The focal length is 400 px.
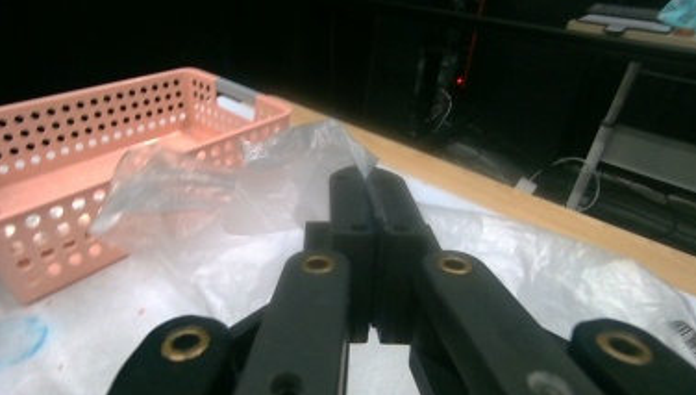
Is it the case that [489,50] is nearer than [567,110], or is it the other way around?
[567,110]

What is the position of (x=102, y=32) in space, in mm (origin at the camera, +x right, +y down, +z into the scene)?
(-620, -416, 976)

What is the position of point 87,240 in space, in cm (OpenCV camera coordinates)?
(-20.3, 3.3, 30.4)

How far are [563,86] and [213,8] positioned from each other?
1.339 metres

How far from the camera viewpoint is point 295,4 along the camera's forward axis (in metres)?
1.419

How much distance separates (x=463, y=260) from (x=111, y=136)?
51.4 cm

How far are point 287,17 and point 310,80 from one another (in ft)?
0.797

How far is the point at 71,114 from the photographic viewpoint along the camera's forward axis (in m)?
0.431

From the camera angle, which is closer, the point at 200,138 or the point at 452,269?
the point at 452,269

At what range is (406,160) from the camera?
546mm

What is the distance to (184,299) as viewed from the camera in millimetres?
306

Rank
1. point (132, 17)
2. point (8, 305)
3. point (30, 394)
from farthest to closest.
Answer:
point (132, 17) → point (8, 305) → point (30, 394)

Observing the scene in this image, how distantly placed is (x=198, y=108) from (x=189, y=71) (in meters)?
0.049

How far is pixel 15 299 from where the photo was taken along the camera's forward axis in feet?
0.968

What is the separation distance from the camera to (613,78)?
4.760ft

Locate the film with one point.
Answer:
(245, 184)

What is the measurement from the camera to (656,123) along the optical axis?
1.410 metres

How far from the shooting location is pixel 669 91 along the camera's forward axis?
1353 mm
